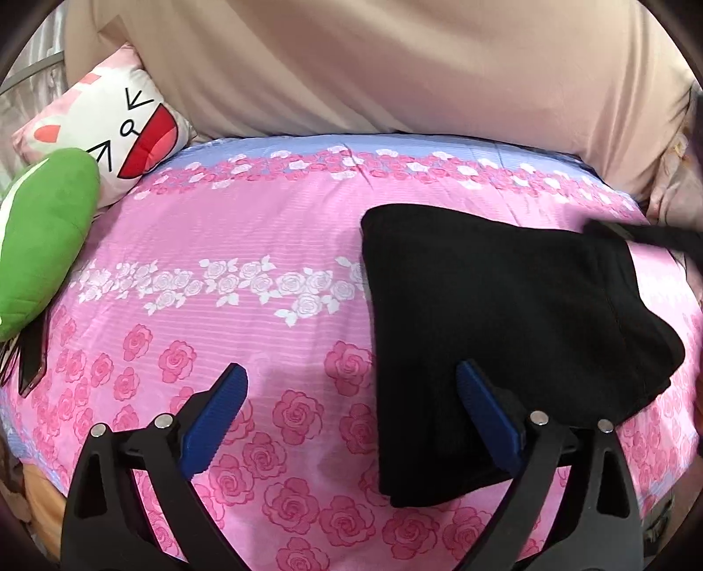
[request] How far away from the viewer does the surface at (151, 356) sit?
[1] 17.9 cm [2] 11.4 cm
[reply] [1] 17.9 cm
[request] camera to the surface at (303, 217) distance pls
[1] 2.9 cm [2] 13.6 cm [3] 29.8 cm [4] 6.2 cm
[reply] [3] 29.8 cm
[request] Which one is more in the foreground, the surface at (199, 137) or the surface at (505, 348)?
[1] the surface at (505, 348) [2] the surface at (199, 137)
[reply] [1] the surface at (505, 348)
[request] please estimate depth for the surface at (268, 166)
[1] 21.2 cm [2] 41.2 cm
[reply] [2] 41.2 cm
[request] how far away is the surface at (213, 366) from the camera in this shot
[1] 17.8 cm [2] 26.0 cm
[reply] [1] 17.8 cm
